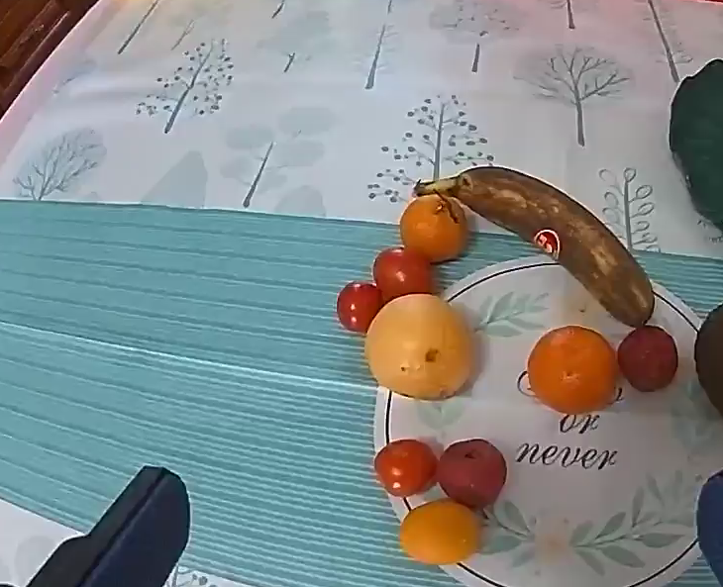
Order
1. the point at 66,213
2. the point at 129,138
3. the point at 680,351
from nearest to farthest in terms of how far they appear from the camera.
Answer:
the point at 680,351
the point at 66,213
the point at 129,138

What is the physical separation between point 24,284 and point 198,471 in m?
0.216

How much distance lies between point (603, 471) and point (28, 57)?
1648 millimetres

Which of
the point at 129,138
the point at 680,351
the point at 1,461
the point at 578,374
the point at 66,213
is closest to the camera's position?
the point at 578,374

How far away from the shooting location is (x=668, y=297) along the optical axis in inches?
13.08

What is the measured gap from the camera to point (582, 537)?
0.887 feet

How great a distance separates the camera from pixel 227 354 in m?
0.354

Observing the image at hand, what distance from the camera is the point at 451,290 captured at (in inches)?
14.03

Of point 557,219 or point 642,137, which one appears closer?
point 557,219

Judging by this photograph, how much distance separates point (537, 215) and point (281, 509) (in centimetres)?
21.7

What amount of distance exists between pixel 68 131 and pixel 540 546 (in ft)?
1.659

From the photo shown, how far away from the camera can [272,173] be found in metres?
0.428

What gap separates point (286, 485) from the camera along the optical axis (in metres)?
0.308

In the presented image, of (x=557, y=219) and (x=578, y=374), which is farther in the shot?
(x=557, y=219)

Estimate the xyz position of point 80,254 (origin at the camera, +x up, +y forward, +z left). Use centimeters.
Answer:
(2.8, 41.6, 20.8)

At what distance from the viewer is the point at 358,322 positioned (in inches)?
13.19

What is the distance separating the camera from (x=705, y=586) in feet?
0.798

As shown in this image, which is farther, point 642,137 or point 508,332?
point 642,137

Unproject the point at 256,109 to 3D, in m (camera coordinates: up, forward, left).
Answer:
(0.147, 0.471, 0.087)

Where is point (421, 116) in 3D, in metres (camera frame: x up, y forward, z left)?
(0.132, 0.439, -0.043)

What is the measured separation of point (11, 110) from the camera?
54.6 cm

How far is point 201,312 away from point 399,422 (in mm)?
144

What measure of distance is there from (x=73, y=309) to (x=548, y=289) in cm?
31.4
